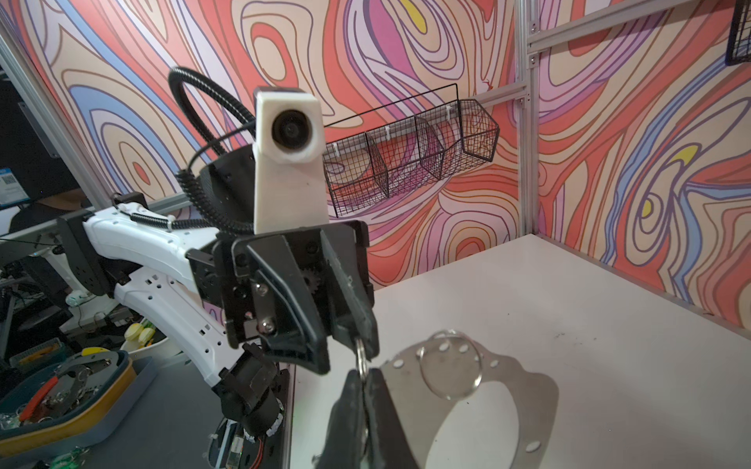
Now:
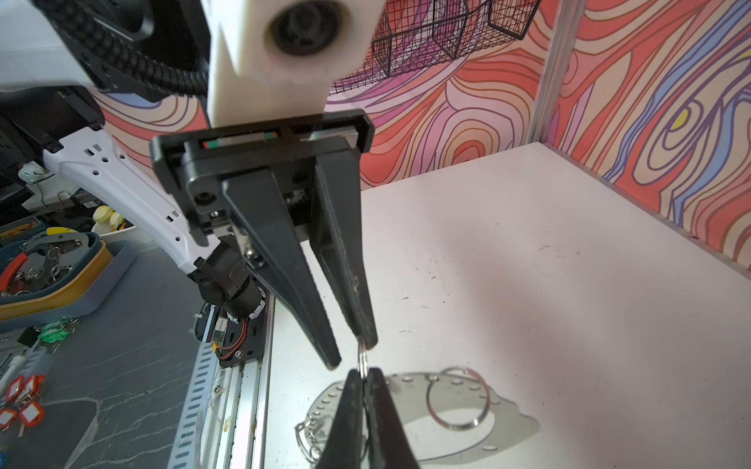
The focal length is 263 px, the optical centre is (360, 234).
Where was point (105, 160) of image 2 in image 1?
[159, 286]
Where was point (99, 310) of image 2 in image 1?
[112, 437]
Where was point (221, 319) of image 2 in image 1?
[237, 438]
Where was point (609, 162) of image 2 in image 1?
[601, 247]
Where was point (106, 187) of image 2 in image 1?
[155, 307]
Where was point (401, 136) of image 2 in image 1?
[405, 239]
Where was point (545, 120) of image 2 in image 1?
[532, 215]
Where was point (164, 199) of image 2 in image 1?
[199, 314]
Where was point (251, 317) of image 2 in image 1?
[268, 433]
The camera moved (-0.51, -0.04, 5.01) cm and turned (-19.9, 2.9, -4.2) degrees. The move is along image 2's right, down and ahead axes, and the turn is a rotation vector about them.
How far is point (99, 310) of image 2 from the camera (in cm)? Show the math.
Match in image 1: (112, 437)
Lens distortion: small, but non-square pixels can throw off triangulation
Estimated depth: about 55.8 cm
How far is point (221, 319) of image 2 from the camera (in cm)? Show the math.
Match in image 1: (237, 438)
Lens distortion: small, but non-square pixels can throw off triangulation
Estimated depth: about 46.7 cm
